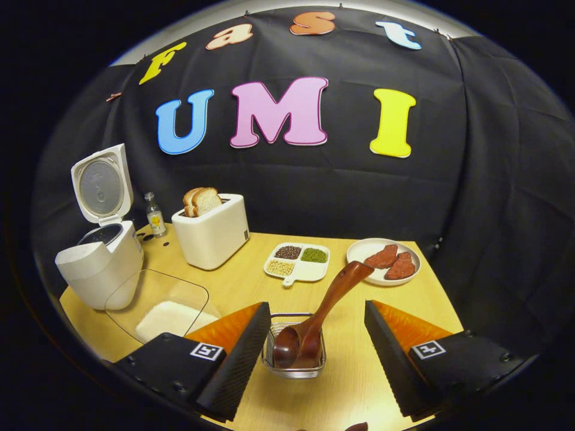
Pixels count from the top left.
The distance between the lens and the white toaster at (211,236) is 44.2 cm.
The distance between the camera and the wooden spoon at (322,314) comes out to 18.7 cm.
The camera is separated from the small bottle at (154,215) by 61.0 cm.
Behind point (302,319), at a greater camera distance, sits point (168,166), by 42.8 cm.
Of point (338,181) and point (168,180), the one farther from the camera is point (168,180).
As far as I can tell, point (413,162) is 57.1 cm from the camera.
Comparing point (166,165) and point (337,76), the smaller distance from the camera belongs to point (337,76).
